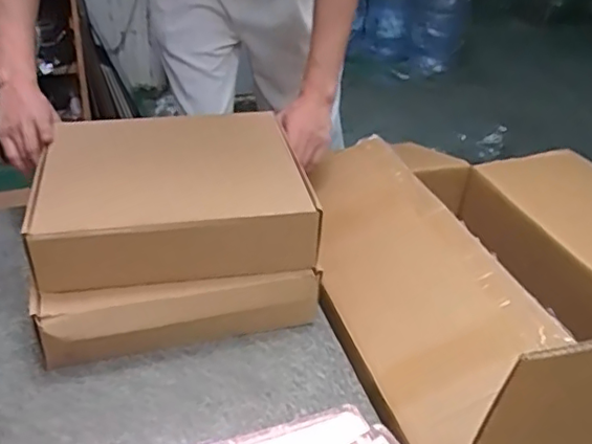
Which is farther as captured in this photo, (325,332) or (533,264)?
(533,264)

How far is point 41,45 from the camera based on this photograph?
1923 millimetres

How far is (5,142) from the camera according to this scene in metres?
0.846

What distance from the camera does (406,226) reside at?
889 millimetres

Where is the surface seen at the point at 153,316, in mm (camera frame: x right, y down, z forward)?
(-160, 106, 690)

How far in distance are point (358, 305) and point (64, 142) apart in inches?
17.40

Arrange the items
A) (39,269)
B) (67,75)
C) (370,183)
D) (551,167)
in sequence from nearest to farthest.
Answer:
(39,269) < (370,183) < (551,167) < (67,75)

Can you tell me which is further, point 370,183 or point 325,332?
point 370,183

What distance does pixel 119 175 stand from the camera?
787mm

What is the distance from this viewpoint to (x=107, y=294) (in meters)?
0.693

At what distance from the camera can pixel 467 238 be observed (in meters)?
0.813

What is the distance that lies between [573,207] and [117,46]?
1.983 m

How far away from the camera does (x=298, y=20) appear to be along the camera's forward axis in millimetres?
1176

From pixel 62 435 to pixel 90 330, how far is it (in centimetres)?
11.1

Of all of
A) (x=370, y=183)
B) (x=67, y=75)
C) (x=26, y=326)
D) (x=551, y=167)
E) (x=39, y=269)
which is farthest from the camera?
(x=67, y=75)

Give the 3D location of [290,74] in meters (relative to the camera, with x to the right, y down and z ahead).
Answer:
(-0.011, -0.299, 1.265)

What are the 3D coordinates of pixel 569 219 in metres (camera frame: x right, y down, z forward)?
(0.428, -0.004, 1.001)

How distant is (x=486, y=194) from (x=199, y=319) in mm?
647

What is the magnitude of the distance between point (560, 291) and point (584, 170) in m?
0.210

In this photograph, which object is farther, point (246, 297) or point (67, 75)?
point (67, 75)

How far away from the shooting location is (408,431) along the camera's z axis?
66.1cm

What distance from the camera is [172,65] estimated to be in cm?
121.9

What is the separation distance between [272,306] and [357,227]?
0.250 meters
